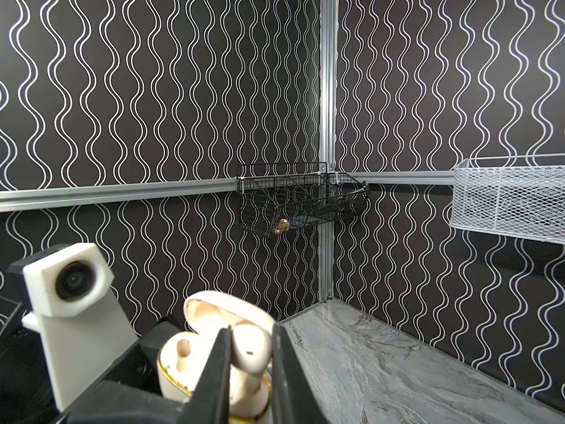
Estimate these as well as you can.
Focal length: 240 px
Which is closest to the camera between the surface at (530, 381) and the surface at (368, 210)?
A: the surface at (368, 210)
B: the surface at (530, 381)
B
Which is closest to the camera between the surface at (250, 78) and the surface at (156, 108)?
A: the surface at (156, 108)
B: the surface at (250, 78)
A
Which is closest to the camera between the surface at (168, 124) and the surface at (105, 155)?
A: the surface at (168, 124)
B: the surface at (105, 155)
B
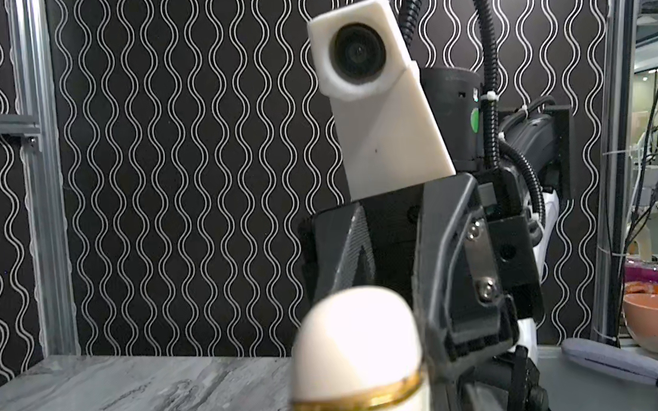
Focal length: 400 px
Which is closest to the camera between the surface at (372, 231) and the surface at (39, 210)?
A: the surface at (39, 210)
B: the surface at (372, 231)
B
Which is closest to the camera between the surface at (430, 264) and the surface at (21, 2)?
A: the surface at (430, 264)
B: the surface at (21, 2)
A
Which is closest to the camera between the surface at (408, 87) and the surface at (67, 291)?
A: the surface at (408, 87)
B: the surface at (67, 291)
A
